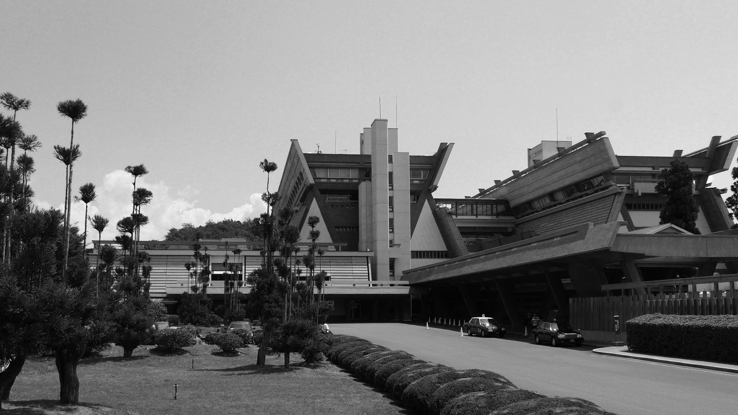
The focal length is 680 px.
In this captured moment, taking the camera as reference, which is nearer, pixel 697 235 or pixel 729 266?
pixel 697 235

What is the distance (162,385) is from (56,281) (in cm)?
542

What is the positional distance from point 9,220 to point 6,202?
0.54 meters

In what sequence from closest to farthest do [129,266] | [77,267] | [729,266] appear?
[77,267] → [129,266] → [729,266]

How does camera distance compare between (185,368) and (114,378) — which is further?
(185,368)

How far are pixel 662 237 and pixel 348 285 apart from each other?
44291mm

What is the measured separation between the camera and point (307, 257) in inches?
2439

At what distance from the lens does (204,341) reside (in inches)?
1525

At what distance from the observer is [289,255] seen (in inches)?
1565

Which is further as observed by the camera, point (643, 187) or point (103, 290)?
point (643, 187)

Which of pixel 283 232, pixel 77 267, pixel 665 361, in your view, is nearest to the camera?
pixel 77 267

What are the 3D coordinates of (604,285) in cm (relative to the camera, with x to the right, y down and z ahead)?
(1372, 455, 3972)

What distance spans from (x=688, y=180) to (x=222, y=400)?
50682 mm

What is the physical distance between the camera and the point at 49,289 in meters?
12.3

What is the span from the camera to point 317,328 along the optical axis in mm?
27134

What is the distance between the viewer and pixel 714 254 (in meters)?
36.1

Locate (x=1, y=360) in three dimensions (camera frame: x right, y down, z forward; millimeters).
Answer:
(-7973, 3308, 14541)

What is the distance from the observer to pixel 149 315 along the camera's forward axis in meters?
30.6

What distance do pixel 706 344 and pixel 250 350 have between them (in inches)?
832

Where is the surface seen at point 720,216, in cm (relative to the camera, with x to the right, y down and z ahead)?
(3802, 94, 7406)

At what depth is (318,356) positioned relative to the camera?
1063 inches

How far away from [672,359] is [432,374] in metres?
15.9

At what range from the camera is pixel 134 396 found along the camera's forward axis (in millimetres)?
18152
